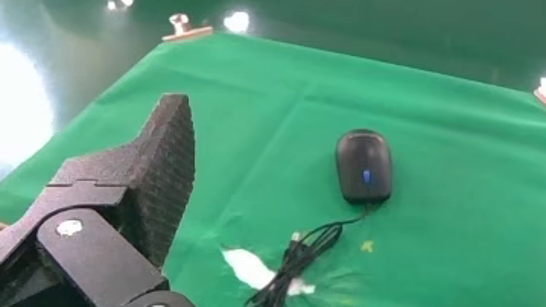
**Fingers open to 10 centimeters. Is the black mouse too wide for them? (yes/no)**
no

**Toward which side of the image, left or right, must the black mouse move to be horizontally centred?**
left

